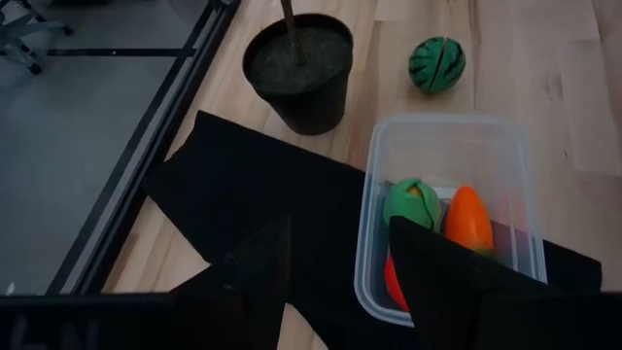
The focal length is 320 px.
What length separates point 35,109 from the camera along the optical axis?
202.0 cm

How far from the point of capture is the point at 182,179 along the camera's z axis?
0.402 metres

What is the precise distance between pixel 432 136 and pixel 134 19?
273.0 centimetres

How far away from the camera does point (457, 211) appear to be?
0.814ft

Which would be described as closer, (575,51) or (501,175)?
(501,175)

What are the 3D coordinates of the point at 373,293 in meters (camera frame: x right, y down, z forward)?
(0.047, 0.090, 0.245)

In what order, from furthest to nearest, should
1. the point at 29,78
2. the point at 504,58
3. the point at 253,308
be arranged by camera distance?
the point at 29,78
the point at 504,58
the point at 253,308

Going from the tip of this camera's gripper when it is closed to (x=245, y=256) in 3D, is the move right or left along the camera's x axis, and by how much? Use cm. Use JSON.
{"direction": "left", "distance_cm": 2.6}

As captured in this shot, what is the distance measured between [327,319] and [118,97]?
212.3 centimetres

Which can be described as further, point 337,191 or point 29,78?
point 29,78

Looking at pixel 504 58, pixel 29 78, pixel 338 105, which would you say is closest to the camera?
pixel 338 105

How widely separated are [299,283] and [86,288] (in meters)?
0.245

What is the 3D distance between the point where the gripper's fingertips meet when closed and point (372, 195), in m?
0.165

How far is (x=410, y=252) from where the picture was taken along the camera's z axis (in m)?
0.088

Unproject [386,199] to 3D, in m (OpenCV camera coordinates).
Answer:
(0.066, 0.019, 0.282)

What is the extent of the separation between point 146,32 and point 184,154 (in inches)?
89.97

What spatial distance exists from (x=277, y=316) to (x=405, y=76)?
40.7 cm

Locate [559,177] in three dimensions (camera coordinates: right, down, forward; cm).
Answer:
(25.7, -0.1, 32.5)

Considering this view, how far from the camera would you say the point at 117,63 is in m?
2.096

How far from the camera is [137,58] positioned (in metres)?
2.076

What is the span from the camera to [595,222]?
299 mm

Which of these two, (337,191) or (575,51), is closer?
(337,191)

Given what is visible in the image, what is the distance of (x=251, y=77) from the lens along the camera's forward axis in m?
0.351

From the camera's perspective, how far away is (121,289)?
0.353m

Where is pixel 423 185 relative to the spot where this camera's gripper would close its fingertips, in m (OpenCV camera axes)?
(0.078, -0.013, 0.141)

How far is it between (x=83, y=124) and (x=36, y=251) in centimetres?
76.5

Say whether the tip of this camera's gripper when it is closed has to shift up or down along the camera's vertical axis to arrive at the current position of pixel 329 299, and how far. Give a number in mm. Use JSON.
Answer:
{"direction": "down", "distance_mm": 98}
